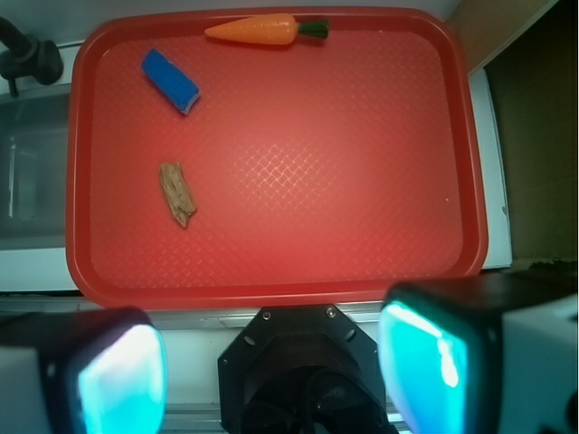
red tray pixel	<362, 181>
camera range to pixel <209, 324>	29cm
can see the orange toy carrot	True
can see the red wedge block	False
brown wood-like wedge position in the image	<177, 193>
